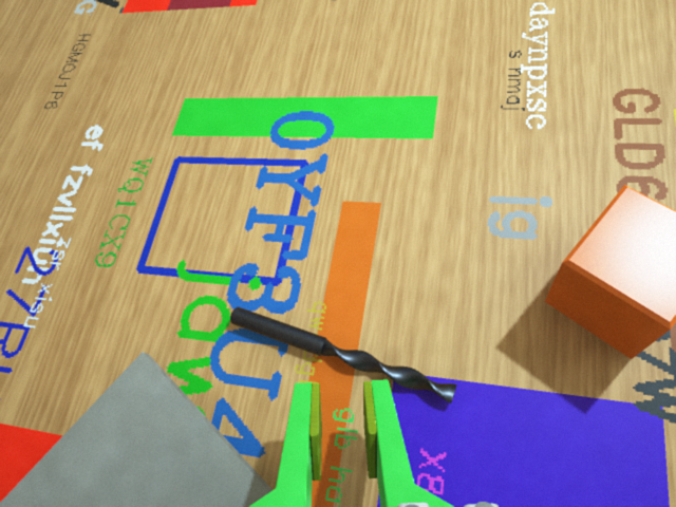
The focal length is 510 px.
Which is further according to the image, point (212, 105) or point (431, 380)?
point (212, 105)

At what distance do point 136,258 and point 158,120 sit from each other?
74 mm

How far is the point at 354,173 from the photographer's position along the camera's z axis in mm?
215

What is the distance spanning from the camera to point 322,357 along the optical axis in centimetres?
18.6

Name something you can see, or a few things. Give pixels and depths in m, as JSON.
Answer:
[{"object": "block", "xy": [622, 275], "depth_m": 0.140}]

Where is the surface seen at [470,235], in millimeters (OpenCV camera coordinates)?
(50, -7, 193)

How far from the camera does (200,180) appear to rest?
0.232 meters

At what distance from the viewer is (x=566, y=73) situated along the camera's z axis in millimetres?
214

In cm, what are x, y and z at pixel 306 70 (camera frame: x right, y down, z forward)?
(-1.5, -8.7, 24.6)

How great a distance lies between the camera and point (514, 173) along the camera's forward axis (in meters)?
0.200

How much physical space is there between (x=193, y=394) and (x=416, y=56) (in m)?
0.173

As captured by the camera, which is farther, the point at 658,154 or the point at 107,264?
the point at 107,264

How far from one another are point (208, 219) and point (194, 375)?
67mm

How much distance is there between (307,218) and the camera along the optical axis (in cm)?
21.1

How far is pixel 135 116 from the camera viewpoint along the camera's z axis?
0.257 meters

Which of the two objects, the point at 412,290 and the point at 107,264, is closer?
the point at 412,290

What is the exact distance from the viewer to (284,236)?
8.27 inches

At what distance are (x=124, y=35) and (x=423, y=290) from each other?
0.224 metres
